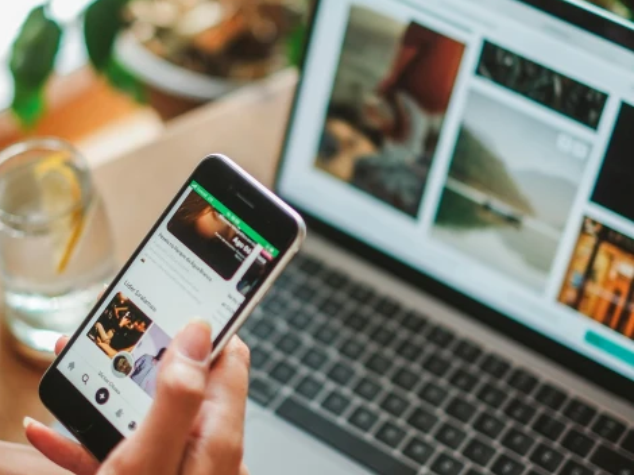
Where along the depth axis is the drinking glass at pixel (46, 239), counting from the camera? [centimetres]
Approximately 80.0 cm.
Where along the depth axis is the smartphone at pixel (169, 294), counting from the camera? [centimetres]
Approximately 71.4 cm.
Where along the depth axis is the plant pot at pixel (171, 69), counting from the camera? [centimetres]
Approximately 116.3 cm.
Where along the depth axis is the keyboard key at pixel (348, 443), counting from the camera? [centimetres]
Approximately 78.0 cm.
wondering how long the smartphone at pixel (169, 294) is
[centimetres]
14.5 cm.
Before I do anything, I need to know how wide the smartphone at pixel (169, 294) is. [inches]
About 2.3 in, judging by the image.
